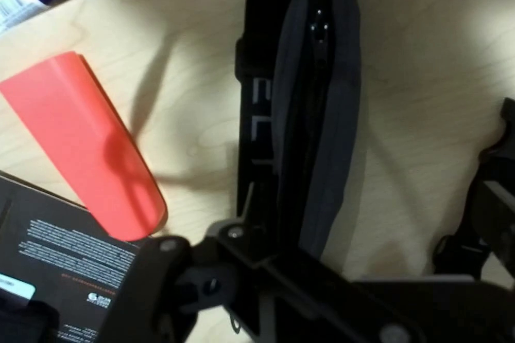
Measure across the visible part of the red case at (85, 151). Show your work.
Physical span ≈ 4.2 cm
Edges: (58, 170), (123, 125)
Apparent span = √((123 - 58)² + (170 - 125)²) = 79 px
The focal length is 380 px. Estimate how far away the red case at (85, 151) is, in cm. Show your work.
Depth = focal length × physical span / apparent span = 380 × 4.2 / 79 = 20.2 cm
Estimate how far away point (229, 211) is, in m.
0.238
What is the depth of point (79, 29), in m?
0.203
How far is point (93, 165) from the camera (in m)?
0.209
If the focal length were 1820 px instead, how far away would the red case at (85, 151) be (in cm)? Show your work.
Depth = focal length × physical span / apparent span = 1820 × 4.2 / 79 = 96.8 cm
